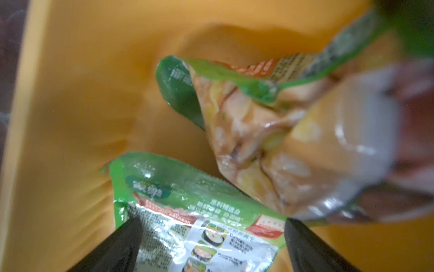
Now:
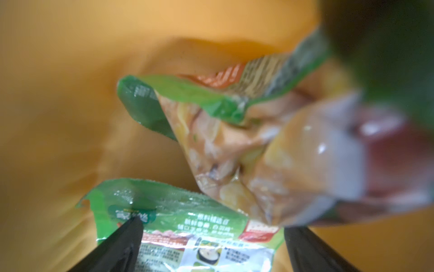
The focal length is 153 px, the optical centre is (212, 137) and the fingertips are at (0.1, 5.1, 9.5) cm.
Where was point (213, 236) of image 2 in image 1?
[221, 222]
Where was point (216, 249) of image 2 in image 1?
[221, 234]
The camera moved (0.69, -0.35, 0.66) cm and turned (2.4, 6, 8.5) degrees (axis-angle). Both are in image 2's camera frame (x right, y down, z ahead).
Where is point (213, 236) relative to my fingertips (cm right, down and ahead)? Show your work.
Match in image 1: (221, 222)
Lens distortion: small, but non-square pixels can throw off triangulation
Estimated depth ≈ 10.3 cm
Right of the camera ≈ 0.1 cm
Down from the camera ≈ 6.3 cm
Offset = (right, down, depth) − fingertips = (0.1, 6.3, 10.3) − (0.1, 5.1, 9.5) = (0.0, 1.2, 0.8) cm
Is that point where the fingertips would close? maybe
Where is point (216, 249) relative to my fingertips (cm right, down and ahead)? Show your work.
Match in image 1: (221, 234)
Lens distortion: small
With the camera's turn undone = (221, 234) rotated by (-2.4, -6, -8.5) degrees = (220, 241)
Parallax in y = 241 − 249 = -8 px, too small to triangulate
Estimated depth ≈ 11.1 cm
Right of the camera ≈ 0.3 cm
Down from the camera ≈ 7.6 cm
Offset = (right, down, depth) − fingertips = (0.3, 7.6, 11.1) − (0.1, 5.1, 9.5) = (0.2, 2.5, 1.6) cm
Is that point where the fingertips would close? no
